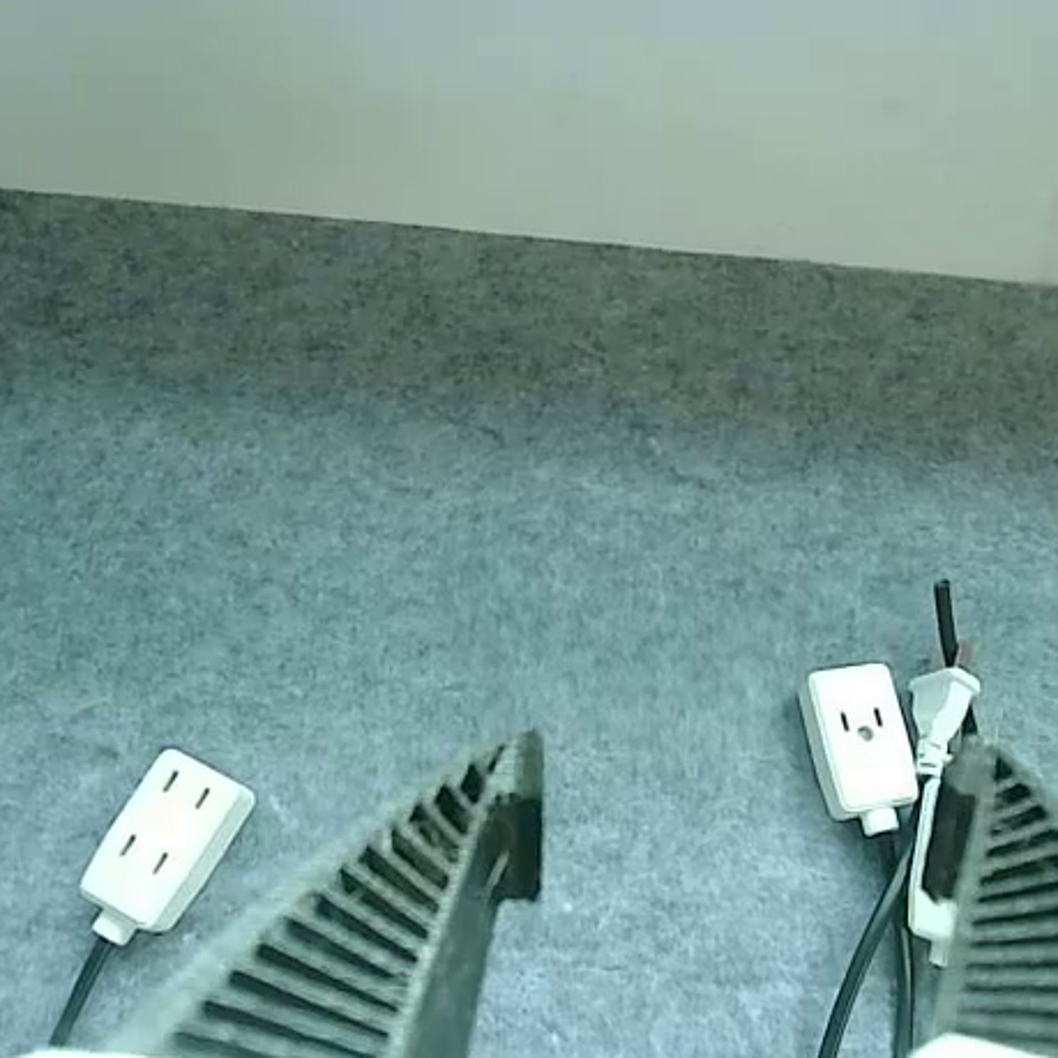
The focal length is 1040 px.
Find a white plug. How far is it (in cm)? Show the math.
Pixel: (851, 708)
Edge pixels: (840, 669), (882, 830)
Span in the image = √((882 − 840)² + (830 − 669)²) = 166 px
Physical span ≈ 5.4 cm
Distance = focal length × physical span / span in the image = 1040 × 5.4 / 166 = 33.8 cm
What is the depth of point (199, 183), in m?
0.439
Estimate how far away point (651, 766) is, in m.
0.359
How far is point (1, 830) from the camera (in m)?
0.333
